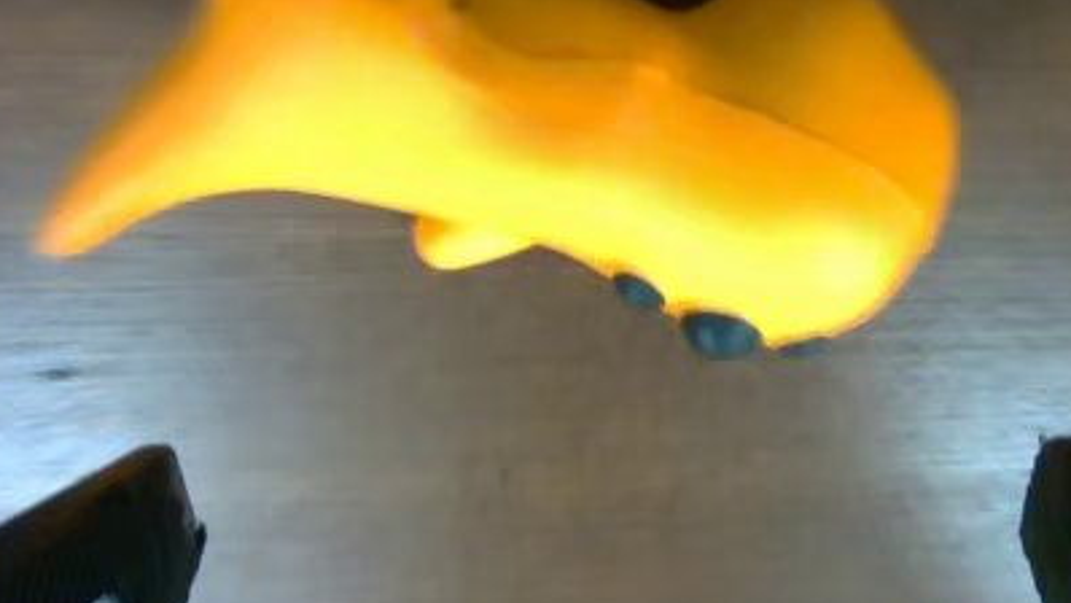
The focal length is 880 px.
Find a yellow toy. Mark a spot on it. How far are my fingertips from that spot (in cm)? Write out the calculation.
Where the fingertips would meet: pixel (611, 489), depth: about 9.5 cm
Yellow toy: pixel (421, 71), depth: about 12.5 cm
Ahead = object depth - fingertip depth = 12.5 - 9.5 = 3.0 cm
Right of the fingertips: about -2.8 cm
Down from the fingertips: about -4.9 cm
Total distance = sqrt(ahead^2 + right^2 + down^2) = sqrt(3.0^2 + (-2.8)^2 + (-4.9)^2) = 6.4 cm
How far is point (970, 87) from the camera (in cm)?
19.9
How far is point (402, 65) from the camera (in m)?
0.125
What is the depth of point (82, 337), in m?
0.211
